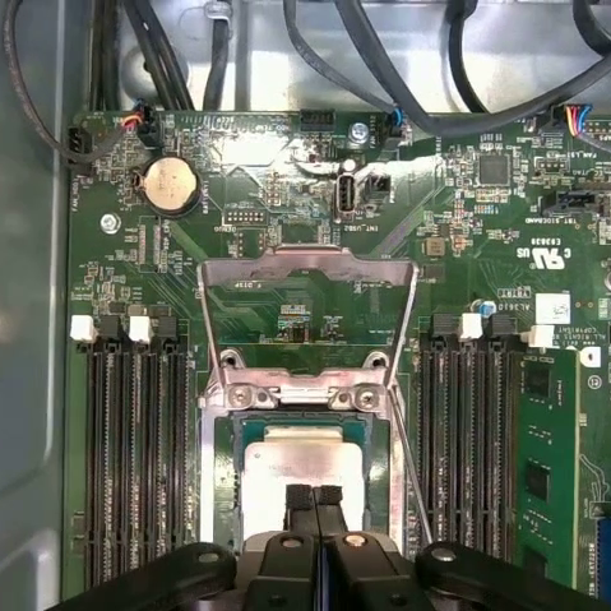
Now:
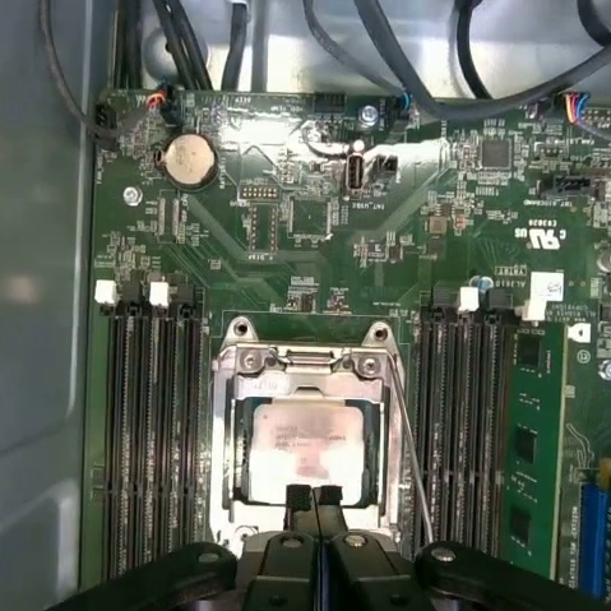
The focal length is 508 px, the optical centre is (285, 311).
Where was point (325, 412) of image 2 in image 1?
[322, 449]
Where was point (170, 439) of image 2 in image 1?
[155, 483]
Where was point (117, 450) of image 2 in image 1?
[99, 497]
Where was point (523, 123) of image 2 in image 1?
[522, 137]
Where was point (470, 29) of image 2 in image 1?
[462, 41]
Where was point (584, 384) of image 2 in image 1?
[597, 411]
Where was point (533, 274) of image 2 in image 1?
[538, 296]
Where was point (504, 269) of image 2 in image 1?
[507, 292]
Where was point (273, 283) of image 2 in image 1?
[262, 313]
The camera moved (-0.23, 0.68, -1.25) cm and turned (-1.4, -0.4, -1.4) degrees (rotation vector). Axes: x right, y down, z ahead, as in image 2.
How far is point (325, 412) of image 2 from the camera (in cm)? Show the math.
In image 1: (322, 449)
Lens distortion: small
Without the rotation = (322, 449) rotated by (1.4, 0.4, 1.4) degrees = (322, 437)
Disparity in y = 437 - 412 = 25 px
Pixels from centre = 437 - 311 = 126 px
Depth = (focal length * move down - pixels from centre * move ahead) / disparity = (508 * 0.68 - 126 * (-1.25)) / 25 = (345.44 - (-157.5)) / 25 = 502.94 / 25 = 20.1 cm
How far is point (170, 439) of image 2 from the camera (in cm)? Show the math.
In image 1: (155, 483)
Lens distortion: small
Without the rotation = (155, 483) rotated by (1.4, 0.4, 1.4) degrees = (156, 466)
Disparity in y = 466 - 439 = 27 px
Pixels from centre = 466 - 311 = 155 px
Depth = (focal length * move down - pixels from centre * move ahead) / disparity = (508 * 0.68 - 155 * (-1.25)) / 27 = (345.44 - (-193.75)) / 27 = 539.19 / 27 = 20.0 cm
